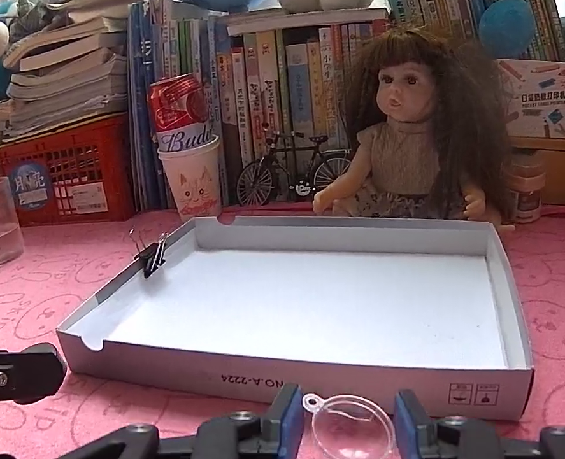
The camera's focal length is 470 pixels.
the depth at the spot at [8, 91], in centimeters?
62.3 cm.
Which is at less depth: the spot at [23, 195] or the spot at [465, 181]?
The spot at [465, 181].
I want to know how far the spot at [522, 176] is from the camera. (Unit: centimeters)
47.6 cm.
The spot at [423, 374] closer than 10 cm to the lens?
No.
